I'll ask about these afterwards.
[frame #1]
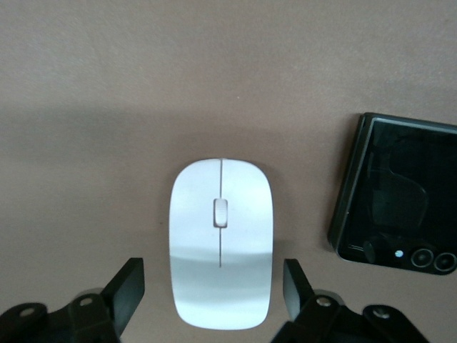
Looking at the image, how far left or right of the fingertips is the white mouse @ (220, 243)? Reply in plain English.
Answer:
Estimate: 5 millimeters right.
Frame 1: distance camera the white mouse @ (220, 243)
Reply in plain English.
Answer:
Around 143 millimeters.
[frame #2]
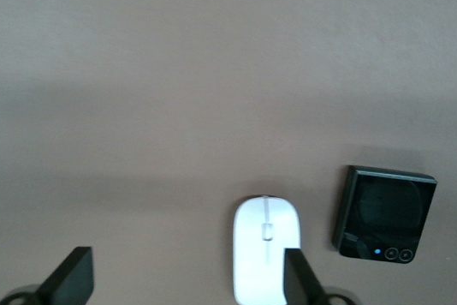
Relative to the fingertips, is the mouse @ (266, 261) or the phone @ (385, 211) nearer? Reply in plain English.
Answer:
The closer one is the mouse.
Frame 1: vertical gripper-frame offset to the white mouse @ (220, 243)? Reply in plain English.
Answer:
29 millimeters up.
